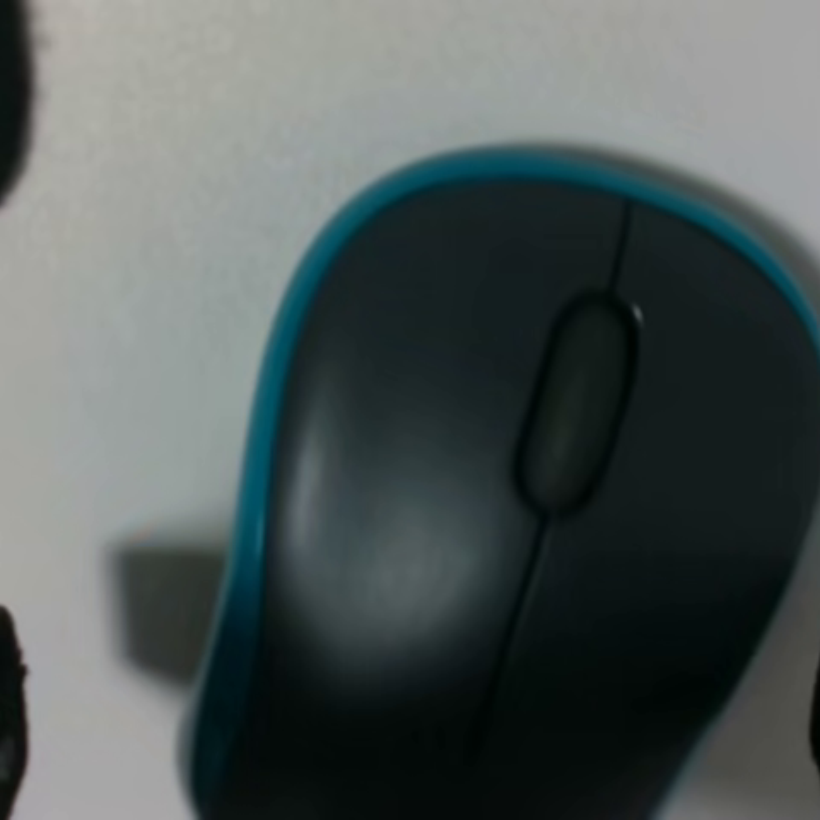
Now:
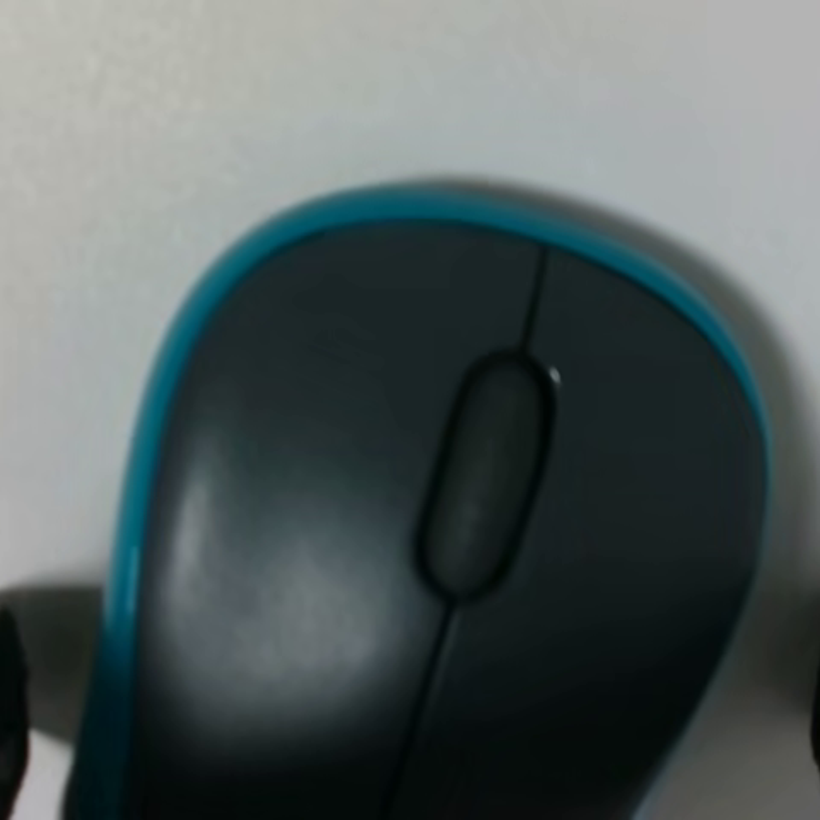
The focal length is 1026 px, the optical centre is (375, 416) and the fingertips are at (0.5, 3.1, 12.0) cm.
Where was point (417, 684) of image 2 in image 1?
[511, 601]
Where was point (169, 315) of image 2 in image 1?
[285, 271]
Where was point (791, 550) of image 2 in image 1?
out of view
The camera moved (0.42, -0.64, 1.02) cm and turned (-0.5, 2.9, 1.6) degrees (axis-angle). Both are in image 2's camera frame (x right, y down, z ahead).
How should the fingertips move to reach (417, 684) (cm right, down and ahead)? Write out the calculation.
In image 1: (511, 601)
Lens distortion: small
Without the rotation = (511, 601) rotated by (0.5, -2.9, -1.6) degrees = (463, 588)
Disparity in y = 588 - 684 = -96 px
Pixels from centre = 588 - 416 = 172 px
Depth = (focal length * move down - pixels from centre * move ahead) / disparity = (1026 * (-0.64) - 172 * 1.02) / (-96) = (-656.64 - 175.44) / (-96) = -832.08 / (-96) = 8.7 cm
Right of the camera = (x - centre x) * depth / focal length = (417 - 375) * 8.7 / 1026 = 0.4 cm
Down from the camera = (y - centre y) * depth / focal length = (684 - 416) * 8.7 / 1026 = 2.3 cm
From the fingertips = (right, down, depth) - fingertips = (0.4, 2.3, 8.7) - (0.5, 3.1, 12.0) = (-0.1, -0.8, -3.3) cm
Would closing now pinch that exact spot? no
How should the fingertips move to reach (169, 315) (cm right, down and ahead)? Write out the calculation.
In image 1: (285, 271)
Lens distortion: small
Without the rotation = (285, 271) rotated by (0.5, -2.9, -1.6) degrees = (228, 264)
Disparity in x = 228 - 169 = 59 px
Pixels from centre = 228 - 375 = -147 px
Depth = (focal length * move right - pixels from centre * move ahead) / disparity = (1026 * 0.42 - (-147) * 1.02) / 59 = (430.92 - (-149.94)) / 59 = 580.86 / 59 = 9.8 cm
Right of the camera = (x - centre x) * depth / focal length = (169 - 375) * 9.8 / 1026 = -2.0 cm
Down from the camera = (y - centre y) * depth / focal length = (315 - 416) * 9.8 / 1026 = -1.0 cm
From the fingertips = (right, down, depth) - fingertips = (-2.0, -1.0, 9.8) - (0.5, 3.1, 12.0) = (-2.5, -4.1, -2.2) cm
Would closing now pinch that exact spot? no
